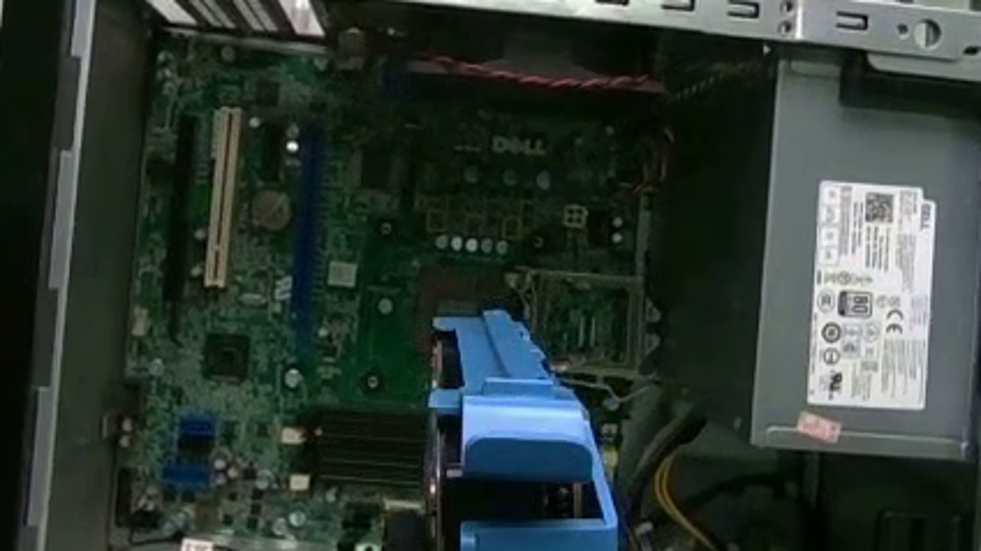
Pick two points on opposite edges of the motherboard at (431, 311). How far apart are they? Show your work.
Real span ≈ 24.8 cm
Edge pixels: (134, 277), (647, 336)
Span in pixels = √((647 − 134)² + (336 − 277)²) = 516 px
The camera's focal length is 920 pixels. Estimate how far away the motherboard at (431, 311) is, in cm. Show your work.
Distance = focal length × real span ÷ span in pixels = 920 × 24.8 ÷ 516 = 44.2 cm
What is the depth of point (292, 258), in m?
0.448
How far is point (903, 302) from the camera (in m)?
0.318
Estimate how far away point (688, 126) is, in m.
0.418
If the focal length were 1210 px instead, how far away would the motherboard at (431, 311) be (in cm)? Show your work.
Distance = focal length × real span ÷ span in pixels = 1210 × 24.8 ÷ 516 = 58.2 cm
